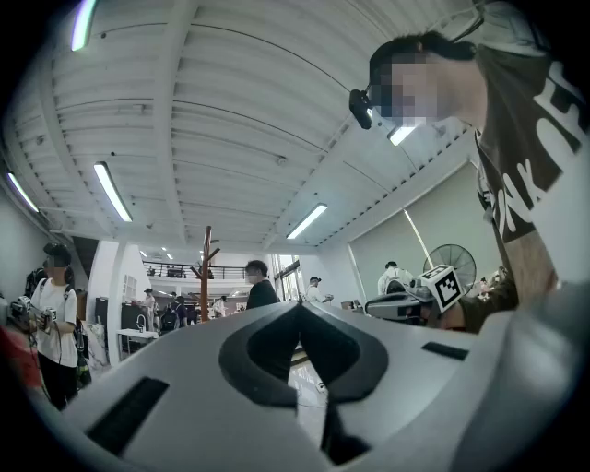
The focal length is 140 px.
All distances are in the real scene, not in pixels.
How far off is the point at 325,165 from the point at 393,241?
7.826ft

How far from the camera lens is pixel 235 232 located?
9.999ft

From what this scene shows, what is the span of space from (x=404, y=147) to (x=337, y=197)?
4.794 feet

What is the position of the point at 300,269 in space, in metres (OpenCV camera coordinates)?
(0.170, 1.268, 4.924)

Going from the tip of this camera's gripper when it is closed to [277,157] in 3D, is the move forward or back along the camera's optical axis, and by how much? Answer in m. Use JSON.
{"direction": "forward", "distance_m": 1.522}

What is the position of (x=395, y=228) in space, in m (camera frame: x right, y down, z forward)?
(2.275, -0.147, 2.783)

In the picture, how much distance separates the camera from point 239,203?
224.4 cm

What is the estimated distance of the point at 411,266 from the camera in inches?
97.03

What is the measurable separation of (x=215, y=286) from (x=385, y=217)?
6.731 m

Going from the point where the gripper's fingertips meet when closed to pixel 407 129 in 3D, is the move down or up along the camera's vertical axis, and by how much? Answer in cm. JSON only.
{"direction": "up", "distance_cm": 120.4}

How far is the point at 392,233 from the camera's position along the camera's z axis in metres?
2.857

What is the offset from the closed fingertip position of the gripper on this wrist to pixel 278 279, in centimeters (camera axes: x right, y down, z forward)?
(-66.7, 166.3, 499.3)

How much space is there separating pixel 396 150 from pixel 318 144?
1.336 m

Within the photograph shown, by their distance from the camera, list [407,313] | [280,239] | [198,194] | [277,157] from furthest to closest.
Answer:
[280,239] > [198,194] > [277,157] > [407,313]

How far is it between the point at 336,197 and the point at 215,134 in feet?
7.263

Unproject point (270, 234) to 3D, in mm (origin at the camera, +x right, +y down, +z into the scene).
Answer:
(-605, 0, 3233)

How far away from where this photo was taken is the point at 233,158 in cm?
151.1

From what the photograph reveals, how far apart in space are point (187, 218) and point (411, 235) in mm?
4580

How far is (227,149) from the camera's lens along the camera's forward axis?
1.394 m

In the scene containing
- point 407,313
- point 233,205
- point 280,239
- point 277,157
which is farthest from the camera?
point 280,239

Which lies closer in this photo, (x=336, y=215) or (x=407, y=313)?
(x=407, y=313)

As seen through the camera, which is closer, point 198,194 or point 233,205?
point 198,194

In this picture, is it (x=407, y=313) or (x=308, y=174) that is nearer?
(x=407, y=313)

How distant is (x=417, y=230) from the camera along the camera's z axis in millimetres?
2408

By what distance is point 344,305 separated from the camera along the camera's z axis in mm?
3313

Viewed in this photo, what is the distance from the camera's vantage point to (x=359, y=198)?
272.6cm

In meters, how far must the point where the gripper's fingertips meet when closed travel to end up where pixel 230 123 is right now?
1.727
